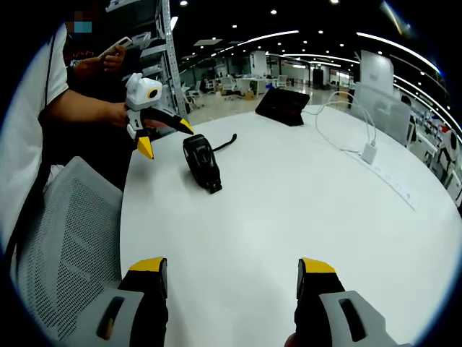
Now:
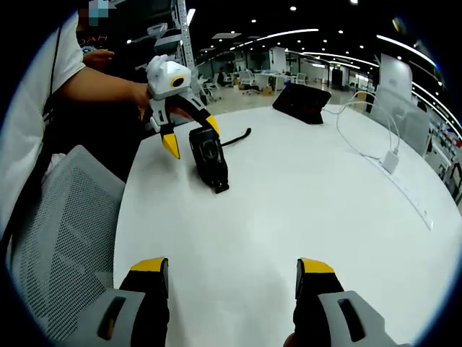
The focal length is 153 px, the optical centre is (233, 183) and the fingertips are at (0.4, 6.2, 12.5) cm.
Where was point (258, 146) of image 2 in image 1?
[245, 149]
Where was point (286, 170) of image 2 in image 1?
[272, 169]
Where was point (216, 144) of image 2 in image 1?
[208, 149]
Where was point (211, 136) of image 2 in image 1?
[203, 143]
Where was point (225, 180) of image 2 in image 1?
[218, 182]
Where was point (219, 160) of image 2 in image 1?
[211, 164]
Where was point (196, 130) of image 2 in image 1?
[190, 138]
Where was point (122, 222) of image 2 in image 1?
[123, 229]
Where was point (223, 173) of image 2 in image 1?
[216, 175]
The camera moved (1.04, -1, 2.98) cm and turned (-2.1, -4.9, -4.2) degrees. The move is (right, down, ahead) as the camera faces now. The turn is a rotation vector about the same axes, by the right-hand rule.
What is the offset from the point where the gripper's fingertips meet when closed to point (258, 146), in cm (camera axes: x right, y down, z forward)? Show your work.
In image 1: (245, 149)
Lens distortion: small
Without the rotation = (245, 149) rotated by (2.1, 4.9, 4.2) degrees = (261, 144)
Disparity in x = 261 - 258 = 3 px, too small to triangulate
Estimated depth ≈ 34.4 cm
Right of the camera ≈ 5.8 cm
Down from the camera ≈ -8.7 cm
Offset = (right, down, depth) - fingertips = (5.8, -8.7, 34.4) - (0.4, 6.2, 12.5) = (5.4, -14.9, 21.9) cm
Between the fingers? no
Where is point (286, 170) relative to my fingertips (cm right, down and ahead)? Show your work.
In image 1: (272, 169)
Lens distortion: small
Without the rotation = (272, 169) rotated by (2.1, 4.9, 4.2) degrees = (288, 166)
Disparity in y = 166 - 170 = -4 px, too small to triangulate
Estimated depth ≈ 27.2 cm
Right of the camera ≈ 9.9 cm
Down from the camera ≈ -2.4 cm
Offset = (right, down, depth) - fingertips = (9.9, -2.4, 27.2) - (0.4, 6.2, 12.5) = (9.5, -8.6, 14.7) cm
Between the fingers? no
